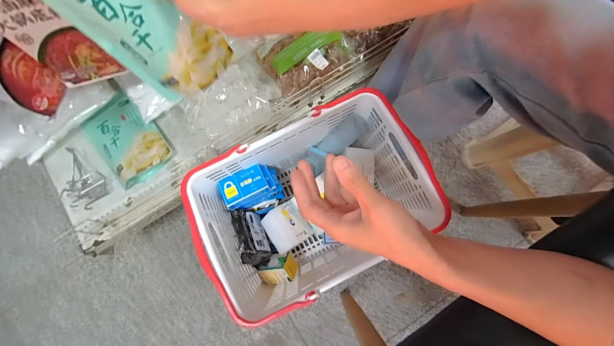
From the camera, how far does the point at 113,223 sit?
1.787 feet

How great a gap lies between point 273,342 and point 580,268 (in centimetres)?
63.8

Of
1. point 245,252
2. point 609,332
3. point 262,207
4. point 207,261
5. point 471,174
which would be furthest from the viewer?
point 471,174

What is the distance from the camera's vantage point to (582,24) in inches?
10.93

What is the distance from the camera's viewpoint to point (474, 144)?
70.4 centimetres

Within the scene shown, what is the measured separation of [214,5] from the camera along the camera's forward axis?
28.1 cm

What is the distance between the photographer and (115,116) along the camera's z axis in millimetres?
587

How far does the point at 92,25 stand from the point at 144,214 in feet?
1.207

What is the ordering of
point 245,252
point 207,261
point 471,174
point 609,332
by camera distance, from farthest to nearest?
point 471,174 → point 245,252 → point 207,261 → point 609,332

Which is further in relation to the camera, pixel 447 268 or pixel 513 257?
pixel 513 257

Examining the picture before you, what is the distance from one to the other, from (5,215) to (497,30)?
1145 mm

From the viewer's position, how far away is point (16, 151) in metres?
0.527

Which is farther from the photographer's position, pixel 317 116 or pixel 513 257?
pixel 317 116

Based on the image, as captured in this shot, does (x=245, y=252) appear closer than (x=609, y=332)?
No

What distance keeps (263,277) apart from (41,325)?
58.3cm

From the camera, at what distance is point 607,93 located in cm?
29.1

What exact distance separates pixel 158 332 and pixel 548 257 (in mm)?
802

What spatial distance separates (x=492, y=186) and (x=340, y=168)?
648 mm

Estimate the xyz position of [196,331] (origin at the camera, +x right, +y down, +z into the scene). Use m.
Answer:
(-0.278, 0.398, 0.684)

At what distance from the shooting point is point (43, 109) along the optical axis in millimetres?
428

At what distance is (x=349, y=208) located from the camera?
1.032ft

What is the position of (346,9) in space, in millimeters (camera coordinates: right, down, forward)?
(38, -159, 263)

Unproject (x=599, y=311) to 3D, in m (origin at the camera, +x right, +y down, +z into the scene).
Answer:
(0.250, 0.118, 0.232)
